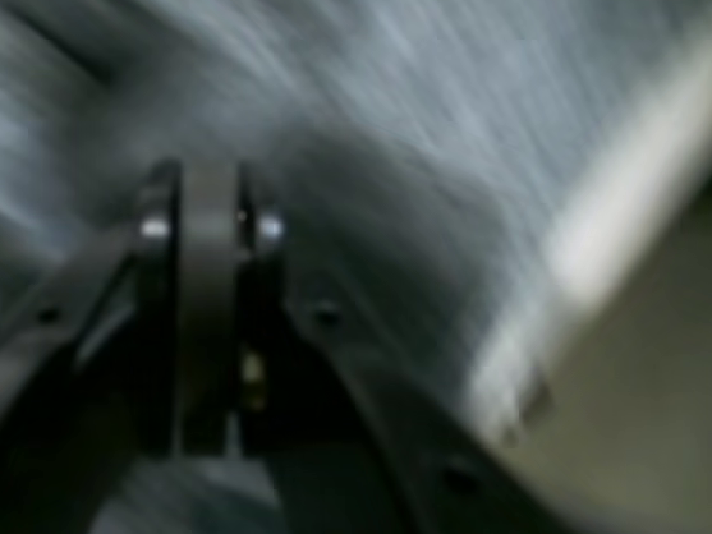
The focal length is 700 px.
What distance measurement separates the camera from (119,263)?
0.092 metres

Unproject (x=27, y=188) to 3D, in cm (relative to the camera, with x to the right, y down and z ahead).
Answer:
(-8.2, -2.0, 16.2)

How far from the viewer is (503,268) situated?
21.5 centimetres

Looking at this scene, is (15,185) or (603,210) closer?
(15,185)

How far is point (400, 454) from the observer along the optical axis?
67 mm

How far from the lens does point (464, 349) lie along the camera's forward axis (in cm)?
20.8

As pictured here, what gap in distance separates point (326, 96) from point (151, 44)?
0.165ft

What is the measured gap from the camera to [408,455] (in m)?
0.068

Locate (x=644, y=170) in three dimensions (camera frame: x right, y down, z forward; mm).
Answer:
(86, -30, 237)

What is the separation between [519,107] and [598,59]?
0.033 metres

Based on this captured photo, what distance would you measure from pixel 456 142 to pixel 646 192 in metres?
0.066

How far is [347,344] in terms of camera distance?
0.276 ft

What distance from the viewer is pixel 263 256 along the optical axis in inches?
3.84

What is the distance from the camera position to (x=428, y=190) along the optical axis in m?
0.206

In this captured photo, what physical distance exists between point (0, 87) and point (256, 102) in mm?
67

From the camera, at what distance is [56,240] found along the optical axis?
0.534 feet

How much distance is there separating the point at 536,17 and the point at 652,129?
0.169 ft

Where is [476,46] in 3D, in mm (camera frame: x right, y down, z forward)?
(33, -65, 215)

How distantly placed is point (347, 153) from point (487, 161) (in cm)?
4.3
